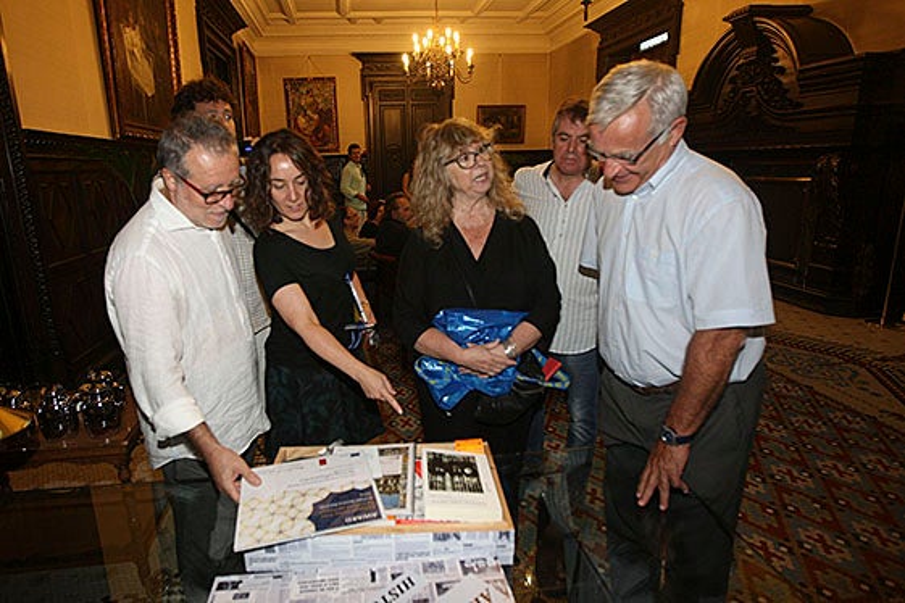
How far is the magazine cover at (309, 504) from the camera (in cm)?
102.4
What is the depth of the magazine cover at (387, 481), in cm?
111.2
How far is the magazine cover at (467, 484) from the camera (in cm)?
108.2
